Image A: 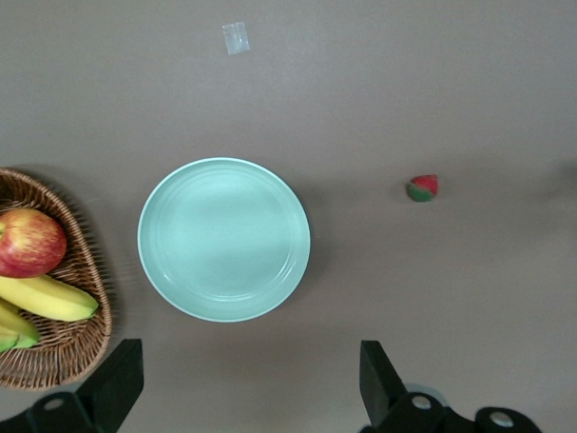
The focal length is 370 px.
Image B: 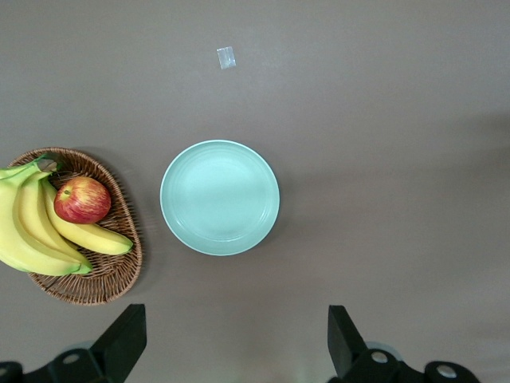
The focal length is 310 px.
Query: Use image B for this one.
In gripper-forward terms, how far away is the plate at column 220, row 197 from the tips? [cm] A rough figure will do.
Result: 37 centimetres
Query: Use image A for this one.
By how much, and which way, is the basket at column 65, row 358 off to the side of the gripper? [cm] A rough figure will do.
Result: left 26 centimetres
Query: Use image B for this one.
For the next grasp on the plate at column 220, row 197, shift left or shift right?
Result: left
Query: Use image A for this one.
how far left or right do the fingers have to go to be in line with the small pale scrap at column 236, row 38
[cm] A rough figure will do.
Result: left 3 centimetres
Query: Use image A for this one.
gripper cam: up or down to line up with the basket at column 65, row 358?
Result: down
